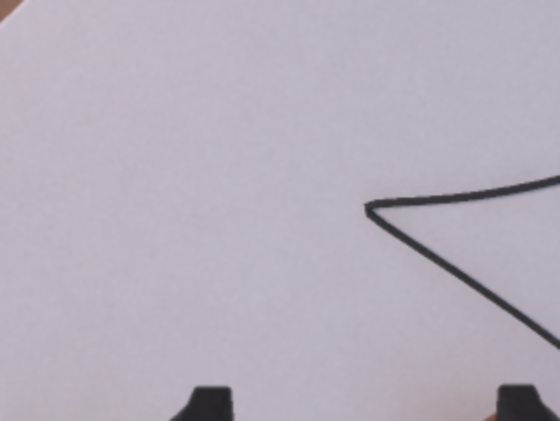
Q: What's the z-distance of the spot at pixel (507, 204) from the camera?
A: 25.7 centimeters
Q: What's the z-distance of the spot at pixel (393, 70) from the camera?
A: 25.1 centimeters
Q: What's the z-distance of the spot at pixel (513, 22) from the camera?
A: 24.1 centimeters
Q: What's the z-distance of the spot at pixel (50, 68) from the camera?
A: 26.5 centimeters
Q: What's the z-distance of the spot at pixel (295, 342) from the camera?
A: 28.2 centimeters
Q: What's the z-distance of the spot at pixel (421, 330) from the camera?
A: 27.5 centimeters
